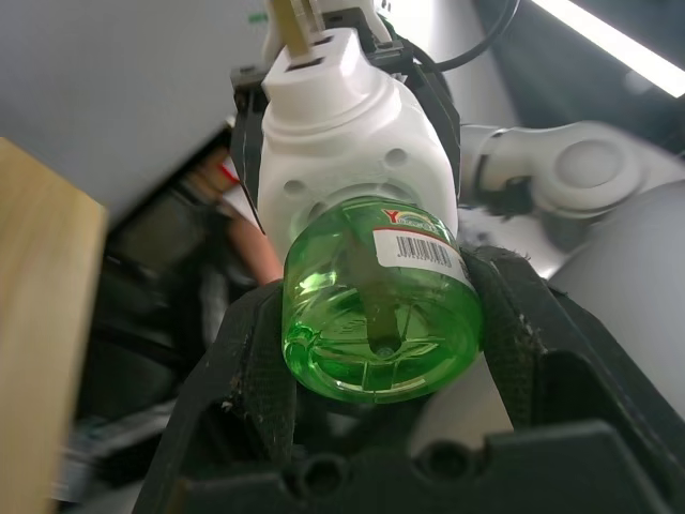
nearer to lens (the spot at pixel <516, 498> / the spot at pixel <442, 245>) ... The spot at pixel <516, 498>
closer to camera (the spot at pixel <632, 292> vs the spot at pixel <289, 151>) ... The spot at pixel <289, 151>
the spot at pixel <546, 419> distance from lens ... 2.7 inches
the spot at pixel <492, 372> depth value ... 3.4 inches
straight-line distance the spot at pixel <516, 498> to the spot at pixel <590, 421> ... 0.9 inches
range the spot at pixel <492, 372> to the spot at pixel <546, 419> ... 0.7 inches
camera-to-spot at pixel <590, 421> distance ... 2.5 inches
